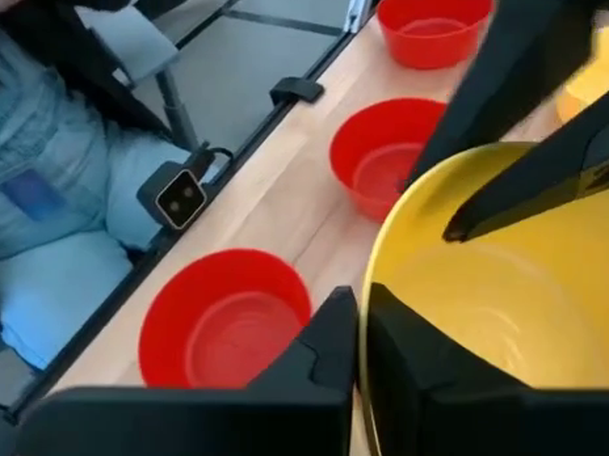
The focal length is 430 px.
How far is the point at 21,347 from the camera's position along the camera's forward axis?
0.61 metres

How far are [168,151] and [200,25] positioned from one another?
2038 millimetres

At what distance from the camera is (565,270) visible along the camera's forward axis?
143 mm

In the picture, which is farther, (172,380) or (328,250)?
(328,250)

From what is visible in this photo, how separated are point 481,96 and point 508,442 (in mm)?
94

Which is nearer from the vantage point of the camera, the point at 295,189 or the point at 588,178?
the point at 588,178

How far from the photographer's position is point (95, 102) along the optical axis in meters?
0.71

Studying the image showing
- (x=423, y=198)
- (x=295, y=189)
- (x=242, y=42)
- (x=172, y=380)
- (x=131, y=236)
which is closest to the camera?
(x=423, y=198)

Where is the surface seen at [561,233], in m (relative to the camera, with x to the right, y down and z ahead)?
(0.085, 0.002, 0.139)

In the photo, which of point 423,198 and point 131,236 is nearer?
point 423,198

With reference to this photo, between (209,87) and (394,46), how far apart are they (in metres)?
1.71

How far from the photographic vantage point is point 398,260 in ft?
0.43

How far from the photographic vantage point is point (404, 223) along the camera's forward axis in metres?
0.12

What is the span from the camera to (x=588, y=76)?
368mm

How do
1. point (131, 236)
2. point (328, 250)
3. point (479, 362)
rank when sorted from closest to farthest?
point (479, 362) → point (328, 250) → point (131, 236)

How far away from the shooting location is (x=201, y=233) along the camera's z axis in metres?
0.39

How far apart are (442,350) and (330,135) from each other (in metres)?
0.38

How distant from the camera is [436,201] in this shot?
0.407 ft

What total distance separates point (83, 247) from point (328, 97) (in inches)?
17.80

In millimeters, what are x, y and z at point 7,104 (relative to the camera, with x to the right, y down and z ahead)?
(-388, -162, 556)

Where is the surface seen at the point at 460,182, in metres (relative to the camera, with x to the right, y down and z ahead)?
(0.045, -0.013, 0.122)

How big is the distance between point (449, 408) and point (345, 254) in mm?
290

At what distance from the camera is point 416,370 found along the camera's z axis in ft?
0.21
